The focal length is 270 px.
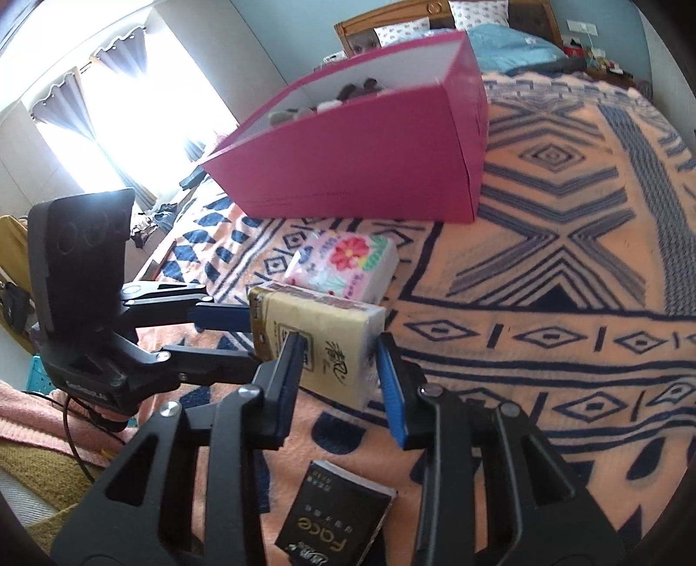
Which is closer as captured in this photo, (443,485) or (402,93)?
(443,485)

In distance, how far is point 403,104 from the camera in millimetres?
123

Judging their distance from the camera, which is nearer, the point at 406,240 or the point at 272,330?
the point at 272,330

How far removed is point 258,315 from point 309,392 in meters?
0.063

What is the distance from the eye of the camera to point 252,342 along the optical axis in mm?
211

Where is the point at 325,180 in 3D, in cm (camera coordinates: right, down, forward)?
(-1.0, -7.7, 21.4)

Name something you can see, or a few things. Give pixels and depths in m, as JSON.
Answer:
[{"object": "gold tissue pack", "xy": [322, 343], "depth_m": 0.118}]

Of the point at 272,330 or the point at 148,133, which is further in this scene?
the point at 148,133

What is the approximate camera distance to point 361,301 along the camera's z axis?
0.159 meters

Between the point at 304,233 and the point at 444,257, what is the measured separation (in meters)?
0.145

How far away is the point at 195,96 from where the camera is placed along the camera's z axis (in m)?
1.918

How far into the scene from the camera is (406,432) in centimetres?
6.5

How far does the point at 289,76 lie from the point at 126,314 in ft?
10.261

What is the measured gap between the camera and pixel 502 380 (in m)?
0.111

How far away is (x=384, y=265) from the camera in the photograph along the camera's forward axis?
6.72 inches

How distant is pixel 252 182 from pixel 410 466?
282mm

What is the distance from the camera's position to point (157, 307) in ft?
0.511

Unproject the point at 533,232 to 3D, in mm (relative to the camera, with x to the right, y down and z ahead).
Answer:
(135, -28, 146)
